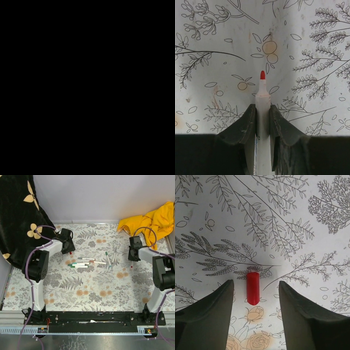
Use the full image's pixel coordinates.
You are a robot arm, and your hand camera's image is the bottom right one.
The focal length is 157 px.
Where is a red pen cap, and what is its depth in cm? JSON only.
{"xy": [252, 288], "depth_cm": 15.2}
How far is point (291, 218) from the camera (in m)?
0.146
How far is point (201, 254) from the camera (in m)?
0.138
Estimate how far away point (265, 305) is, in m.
0.168
